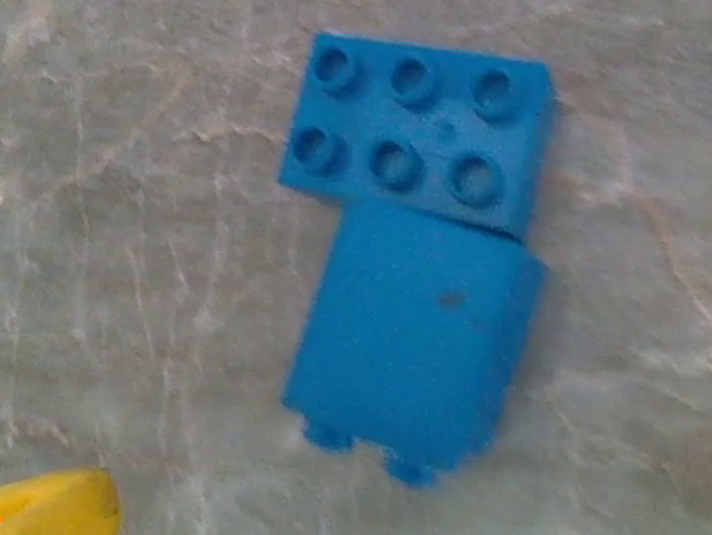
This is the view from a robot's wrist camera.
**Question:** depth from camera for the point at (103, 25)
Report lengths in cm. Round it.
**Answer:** about 19 centimetres

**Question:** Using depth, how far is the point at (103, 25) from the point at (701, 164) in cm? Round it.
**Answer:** about 15 centimetres

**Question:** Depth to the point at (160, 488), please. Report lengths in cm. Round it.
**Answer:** about 17 centimetres

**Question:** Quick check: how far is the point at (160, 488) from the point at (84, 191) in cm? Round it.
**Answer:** about 7 centimetres

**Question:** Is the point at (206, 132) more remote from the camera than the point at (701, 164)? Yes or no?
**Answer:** yes

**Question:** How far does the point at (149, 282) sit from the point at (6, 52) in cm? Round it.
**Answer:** about 8 centimetres

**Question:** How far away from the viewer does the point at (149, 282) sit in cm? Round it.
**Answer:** about 18 centimetres

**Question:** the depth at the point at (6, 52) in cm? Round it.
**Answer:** about 20 centimetres

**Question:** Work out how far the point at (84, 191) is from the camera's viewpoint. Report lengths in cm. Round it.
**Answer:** about 19 centimetres

